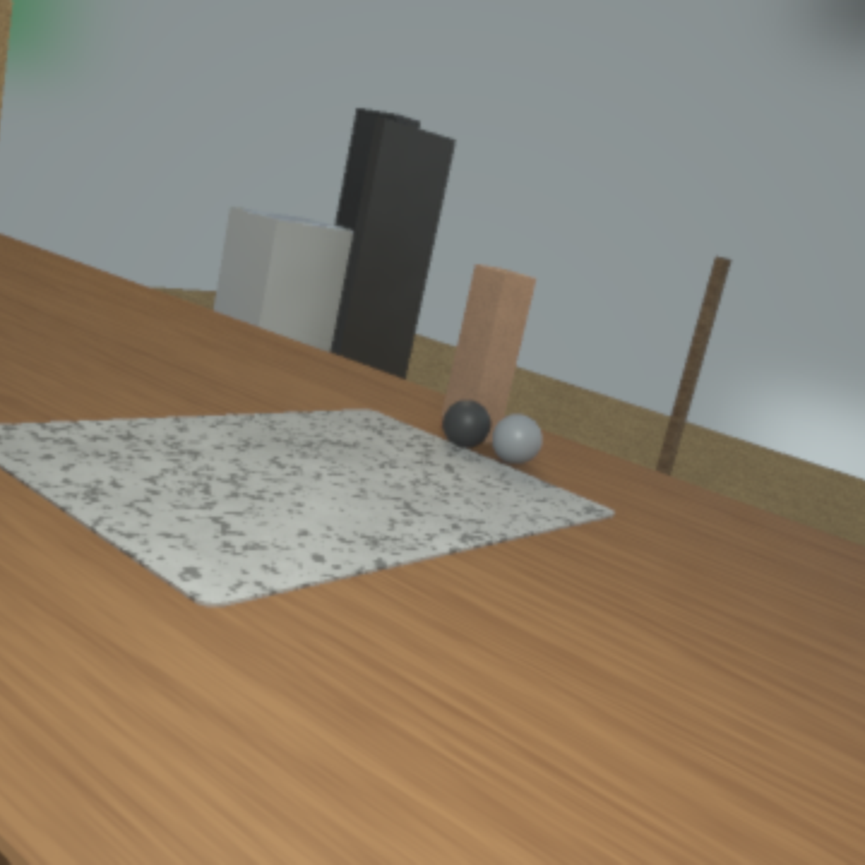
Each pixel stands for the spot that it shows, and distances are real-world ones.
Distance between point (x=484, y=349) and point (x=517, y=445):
9.7 cm
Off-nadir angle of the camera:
77 deg
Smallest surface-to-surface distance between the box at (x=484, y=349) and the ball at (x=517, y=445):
3.6 cm
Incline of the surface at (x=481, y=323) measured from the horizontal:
89 deg
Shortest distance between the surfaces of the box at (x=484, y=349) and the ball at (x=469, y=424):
0.8 cm
